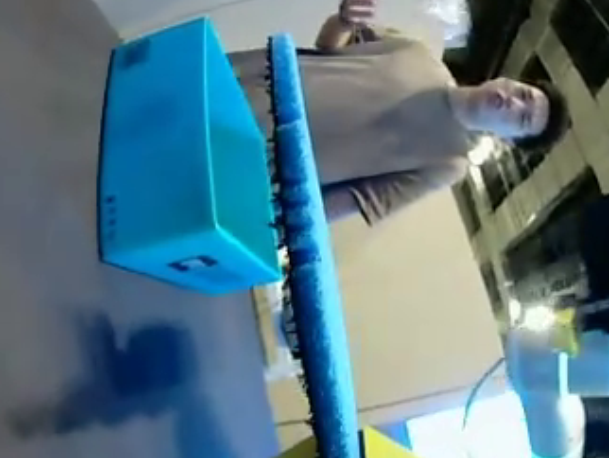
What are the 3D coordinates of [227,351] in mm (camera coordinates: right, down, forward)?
(-153, 234, 748)

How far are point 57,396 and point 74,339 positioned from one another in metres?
0.06

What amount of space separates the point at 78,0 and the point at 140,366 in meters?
0.45

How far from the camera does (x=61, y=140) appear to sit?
1.146 feet

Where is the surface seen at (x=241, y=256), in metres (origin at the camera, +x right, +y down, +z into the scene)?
(-0.079, 0.033, 0.493)

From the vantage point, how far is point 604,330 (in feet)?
0.82

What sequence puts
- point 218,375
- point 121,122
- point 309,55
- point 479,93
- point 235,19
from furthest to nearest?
1. point 235,19
2. point 309,55
3. point 479,93
4. point 218,375
5. point 121,122

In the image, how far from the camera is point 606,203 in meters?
0.26

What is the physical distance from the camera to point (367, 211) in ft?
3.40

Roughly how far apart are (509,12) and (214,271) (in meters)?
5.62

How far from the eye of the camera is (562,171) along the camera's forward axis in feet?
13.64

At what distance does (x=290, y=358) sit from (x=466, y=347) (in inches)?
46.66

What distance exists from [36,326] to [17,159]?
0.463ft

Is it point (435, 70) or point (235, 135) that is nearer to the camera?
point (235, 135)

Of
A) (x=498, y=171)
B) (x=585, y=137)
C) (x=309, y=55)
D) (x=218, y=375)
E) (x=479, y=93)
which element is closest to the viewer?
(x=218, y=375)

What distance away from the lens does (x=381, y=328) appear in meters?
2.33

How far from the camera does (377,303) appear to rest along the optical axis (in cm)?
239.7

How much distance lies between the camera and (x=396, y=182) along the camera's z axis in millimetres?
1036

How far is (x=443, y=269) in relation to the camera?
2.46 meters

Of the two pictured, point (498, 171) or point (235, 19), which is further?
point (498, 171)

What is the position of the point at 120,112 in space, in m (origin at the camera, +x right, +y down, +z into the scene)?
(-0.227, -0.146, 0.440)

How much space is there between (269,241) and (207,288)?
0.509 feet

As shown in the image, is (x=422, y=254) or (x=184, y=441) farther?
(x=422, y=254)
